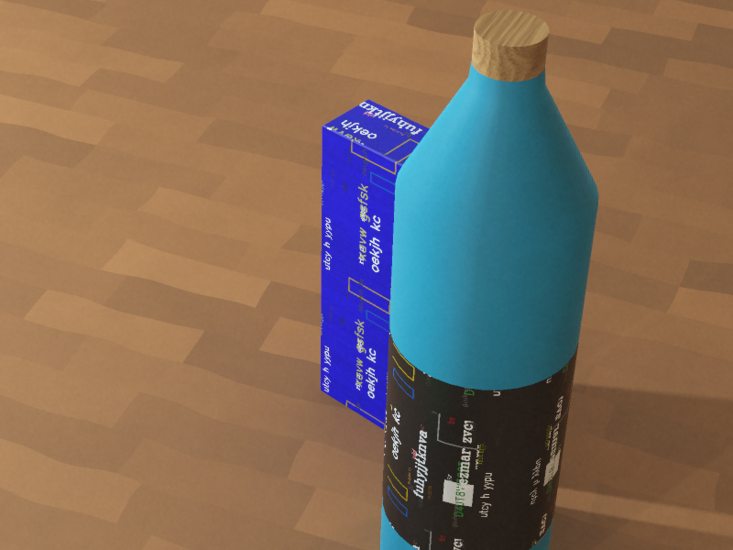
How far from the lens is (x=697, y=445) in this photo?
867 mm

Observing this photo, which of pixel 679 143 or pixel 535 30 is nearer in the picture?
pixel 535 30

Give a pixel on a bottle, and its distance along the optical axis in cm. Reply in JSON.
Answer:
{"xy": [486, 306], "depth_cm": 64.1}

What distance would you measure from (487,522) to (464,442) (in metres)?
0.054

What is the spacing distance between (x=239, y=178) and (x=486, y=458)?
427 mm

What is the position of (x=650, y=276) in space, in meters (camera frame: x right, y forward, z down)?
(0.185, 0.990, 0.001)

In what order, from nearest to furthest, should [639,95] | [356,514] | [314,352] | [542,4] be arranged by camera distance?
[356,514]
[314,352]
[639,95]
[542,4]

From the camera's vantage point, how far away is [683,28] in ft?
4.111

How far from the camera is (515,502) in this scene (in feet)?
2.361

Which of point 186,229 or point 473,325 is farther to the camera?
point 186,229

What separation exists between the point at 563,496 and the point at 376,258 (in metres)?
0.169

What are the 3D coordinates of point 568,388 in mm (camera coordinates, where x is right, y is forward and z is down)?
(93, 702, 52)

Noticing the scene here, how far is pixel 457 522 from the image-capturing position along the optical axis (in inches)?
28.50

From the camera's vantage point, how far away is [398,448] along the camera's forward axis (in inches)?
28.49

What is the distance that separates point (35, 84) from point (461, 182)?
0.622m

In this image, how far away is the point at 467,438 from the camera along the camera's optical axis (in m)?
0.690

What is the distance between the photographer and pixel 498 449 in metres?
0.694

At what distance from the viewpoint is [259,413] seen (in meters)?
0.880
